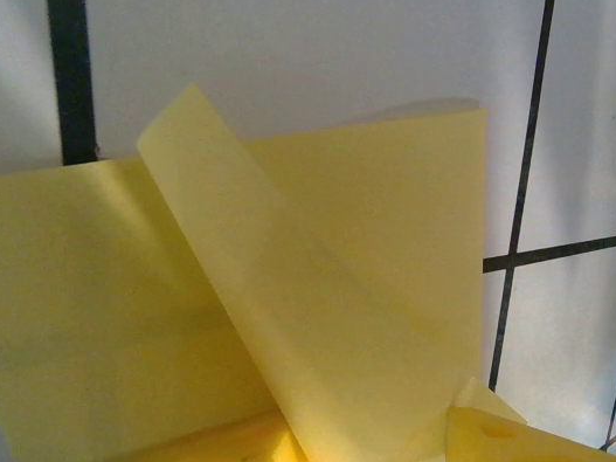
According to the wrist camera, the yellow paper seen at <122, 357> sits relative to the claw's center line at 29 millimeters up.
Relative to the gripper, the yellow paper seen at <122, 357> is on the left.
